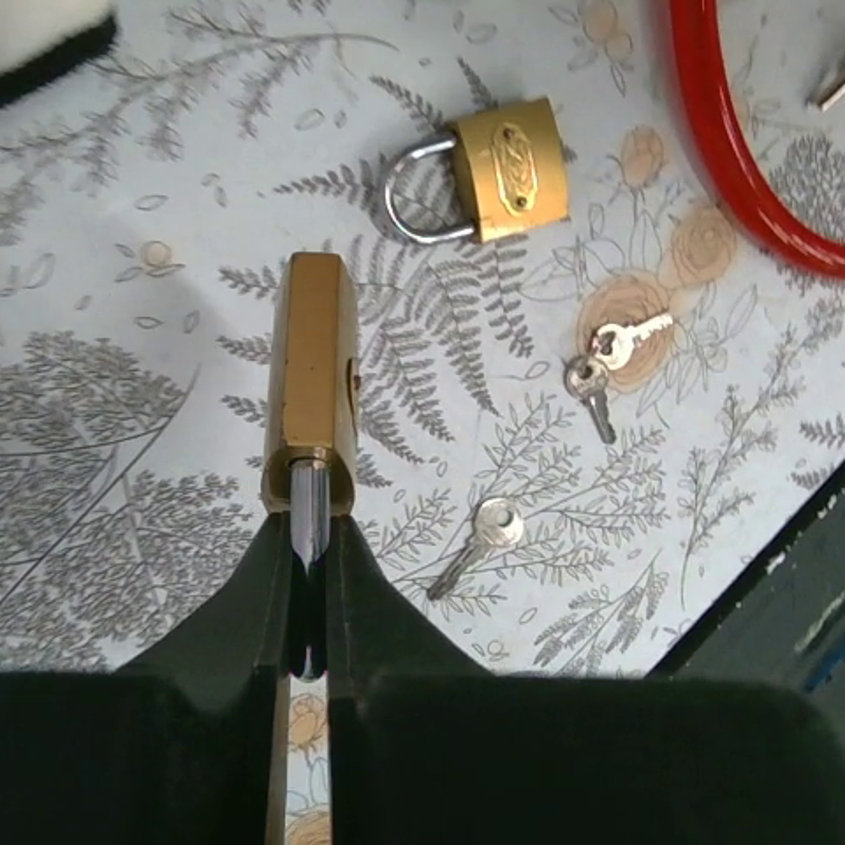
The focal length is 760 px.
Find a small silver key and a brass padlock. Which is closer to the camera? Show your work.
Small silver key: at (618, 338), depth ~ 25.9 cm
Brass padlock: at (504, 145), depth ~ 22.2 cm
Depths: 22.2 < 25.9
Closer: brass padlock
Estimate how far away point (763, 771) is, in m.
0.032
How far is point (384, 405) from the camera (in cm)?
24.3
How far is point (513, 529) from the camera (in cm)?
26.5
